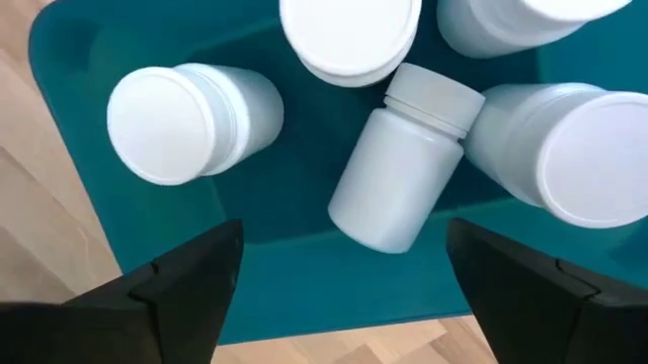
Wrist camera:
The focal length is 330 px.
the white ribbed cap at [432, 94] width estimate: 17 mm
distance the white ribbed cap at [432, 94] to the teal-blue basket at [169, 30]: 123 mm
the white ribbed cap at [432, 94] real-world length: 34 mm
